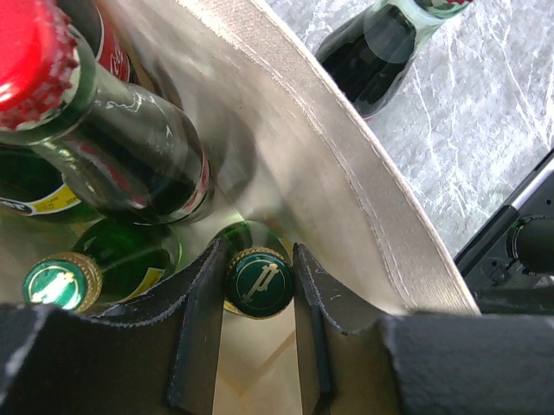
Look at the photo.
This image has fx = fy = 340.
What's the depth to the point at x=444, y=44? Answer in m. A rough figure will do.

0.38 m.

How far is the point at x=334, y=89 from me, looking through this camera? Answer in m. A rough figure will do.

0.09 m.

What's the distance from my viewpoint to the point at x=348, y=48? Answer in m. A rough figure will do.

0.17 m.

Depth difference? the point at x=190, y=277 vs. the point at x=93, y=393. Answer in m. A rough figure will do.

0.07 m.

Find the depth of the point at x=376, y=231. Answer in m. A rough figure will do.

0.12 m.

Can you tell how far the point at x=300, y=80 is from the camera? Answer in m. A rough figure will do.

0.10 m.

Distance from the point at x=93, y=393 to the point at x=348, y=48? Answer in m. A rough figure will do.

0.18 m.

